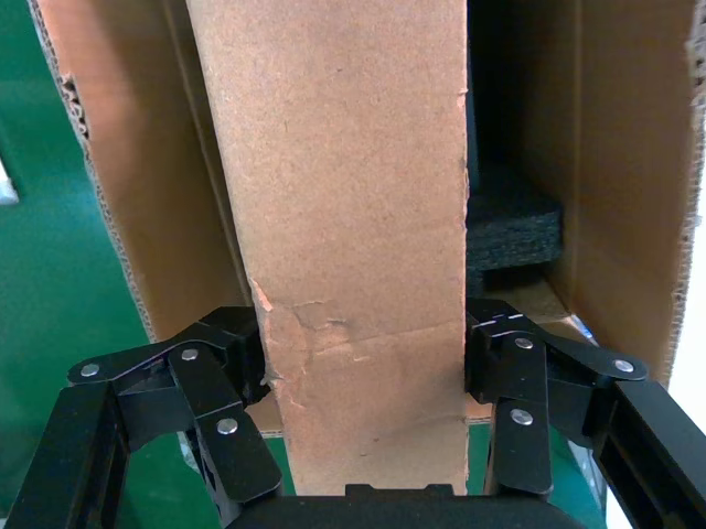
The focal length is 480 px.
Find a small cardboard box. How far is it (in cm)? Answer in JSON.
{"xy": [351, 198], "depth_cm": 11.2}
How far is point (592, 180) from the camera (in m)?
0.329
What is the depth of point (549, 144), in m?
0.395
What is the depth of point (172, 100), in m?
0.348
